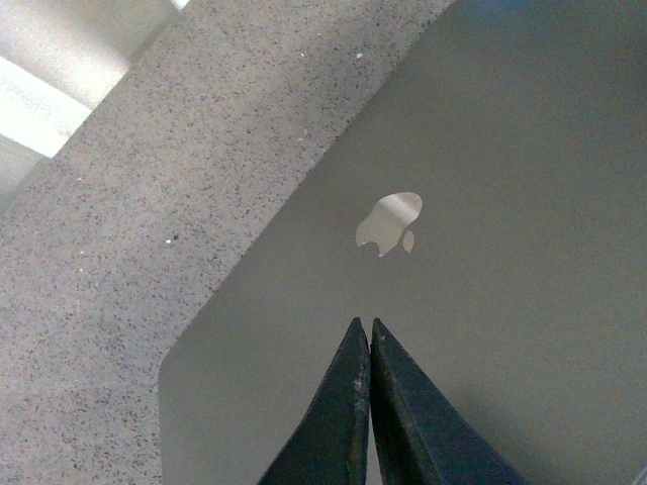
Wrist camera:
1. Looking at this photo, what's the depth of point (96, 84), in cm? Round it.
35 cm
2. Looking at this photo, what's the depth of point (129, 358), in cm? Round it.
28 cm
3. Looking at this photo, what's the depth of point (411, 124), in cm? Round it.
26 cm
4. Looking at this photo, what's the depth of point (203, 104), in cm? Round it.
32 cm
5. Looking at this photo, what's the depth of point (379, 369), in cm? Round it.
8 cm
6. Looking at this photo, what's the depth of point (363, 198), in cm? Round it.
25 cm
